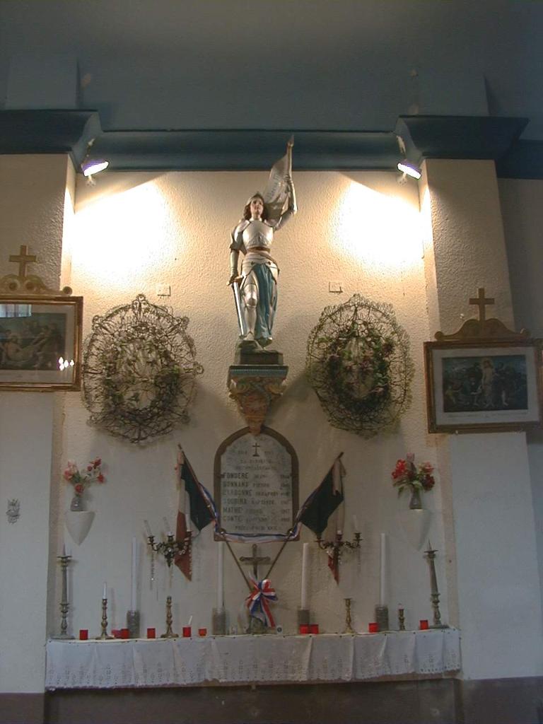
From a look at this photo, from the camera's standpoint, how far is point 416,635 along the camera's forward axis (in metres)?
5.50

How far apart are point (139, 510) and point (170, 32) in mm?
3496

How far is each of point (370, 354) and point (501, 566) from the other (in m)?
1.66

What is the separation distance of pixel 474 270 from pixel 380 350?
88 cm

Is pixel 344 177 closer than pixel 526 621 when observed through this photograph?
No

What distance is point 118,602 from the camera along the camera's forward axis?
5.71 meters

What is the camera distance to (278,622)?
227 inches

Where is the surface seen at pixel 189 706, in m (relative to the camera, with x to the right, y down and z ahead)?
(-0.52, 2.18, 5.46)

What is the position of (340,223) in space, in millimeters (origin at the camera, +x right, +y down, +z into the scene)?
(520, -1049, 6516)

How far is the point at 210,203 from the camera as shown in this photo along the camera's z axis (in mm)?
6508

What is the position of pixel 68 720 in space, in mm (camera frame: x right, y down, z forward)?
(-1262, 2232, 5379)

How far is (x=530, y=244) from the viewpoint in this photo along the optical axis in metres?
6.54

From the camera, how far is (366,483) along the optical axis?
19.7ft

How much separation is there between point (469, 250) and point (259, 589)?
109 inches

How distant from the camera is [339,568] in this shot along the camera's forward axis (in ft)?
19.1

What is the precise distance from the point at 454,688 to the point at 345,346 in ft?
7.80

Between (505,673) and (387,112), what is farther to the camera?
(387,112)

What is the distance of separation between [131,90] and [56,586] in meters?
3.67

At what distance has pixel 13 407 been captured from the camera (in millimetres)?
5691

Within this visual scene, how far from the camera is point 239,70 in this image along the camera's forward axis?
661 cm
